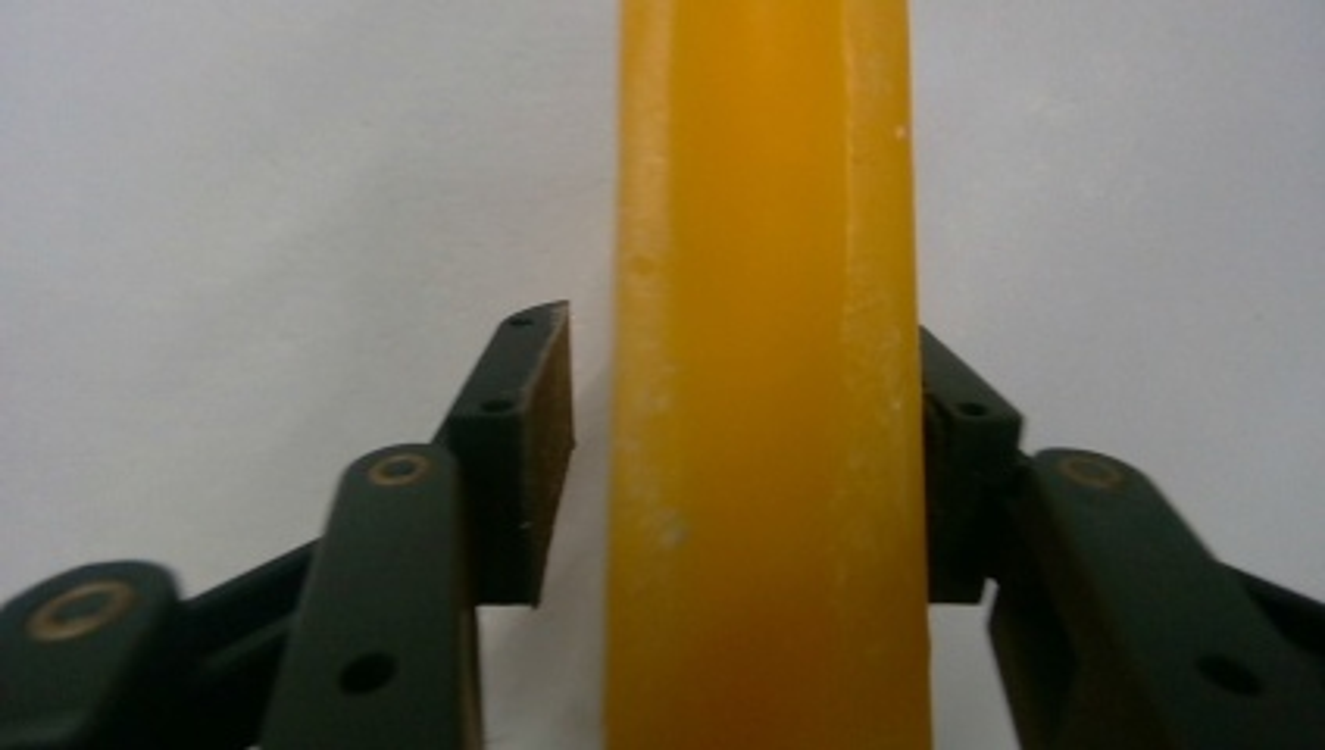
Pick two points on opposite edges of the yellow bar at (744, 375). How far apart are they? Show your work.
True span ~ 3.3 cm
Opposite edges: (617, 375), (917, 375)
Apparent span = 917 - 617 = 300 px
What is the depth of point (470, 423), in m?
0.077
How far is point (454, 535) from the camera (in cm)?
6.6
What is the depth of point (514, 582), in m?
0.081
